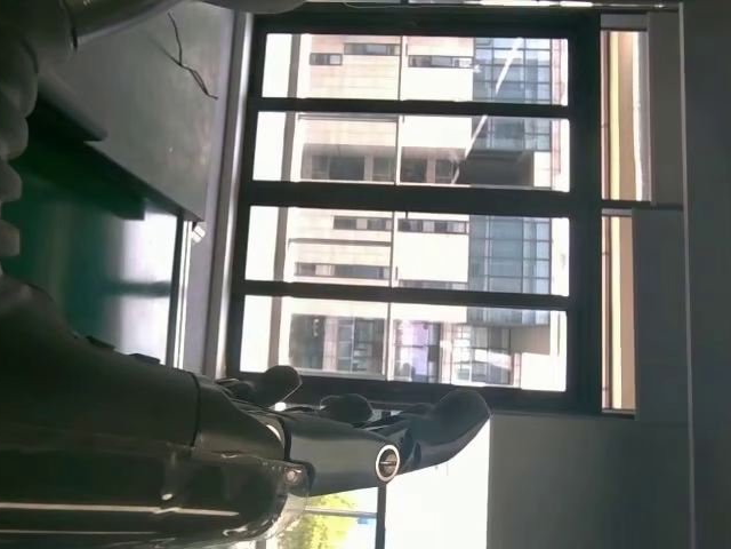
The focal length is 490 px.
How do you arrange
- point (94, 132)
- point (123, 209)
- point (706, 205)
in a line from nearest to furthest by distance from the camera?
point (94, 132) < point (123, 209) < point (706, 205)

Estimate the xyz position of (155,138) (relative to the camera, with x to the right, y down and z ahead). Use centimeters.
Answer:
(-27.9, -18.0, 65.0)

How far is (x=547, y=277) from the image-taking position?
2861 millimetres

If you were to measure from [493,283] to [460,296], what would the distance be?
0.209 metres

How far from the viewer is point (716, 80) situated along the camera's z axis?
100.68 inches

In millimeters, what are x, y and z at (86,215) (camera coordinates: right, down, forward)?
(-343, -72, 595)

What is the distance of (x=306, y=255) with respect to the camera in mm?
3118

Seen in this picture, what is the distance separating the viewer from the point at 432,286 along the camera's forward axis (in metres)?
2.960

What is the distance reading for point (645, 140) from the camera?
9.487ft

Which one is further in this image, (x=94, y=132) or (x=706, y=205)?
(x=706, y=205)

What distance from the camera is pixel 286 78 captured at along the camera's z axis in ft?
10.996

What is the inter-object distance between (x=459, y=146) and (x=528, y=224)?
2.105 feet

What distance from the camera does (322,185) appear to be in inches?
124.03

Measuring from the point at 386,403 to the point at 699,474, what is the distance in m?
1.532

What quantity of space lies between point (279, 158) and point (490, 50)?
1.516 meters

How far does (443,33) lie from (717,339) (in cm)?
236.3

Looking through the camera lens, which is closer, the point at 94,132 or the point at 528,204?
the point at 94,132

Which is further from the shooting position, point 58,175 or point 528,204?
point 528,204

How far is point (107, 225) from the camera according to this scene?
0.641 m

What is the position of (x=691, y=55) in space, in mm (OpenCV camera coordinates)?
(1708, -1146, 2601)

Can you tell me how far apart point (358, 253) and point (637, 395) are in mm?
1737

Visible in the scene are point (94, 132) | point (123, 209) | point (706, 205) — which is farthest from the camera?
point (706, 205)

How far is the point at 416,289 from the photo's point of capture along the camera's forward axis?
116.95 inches
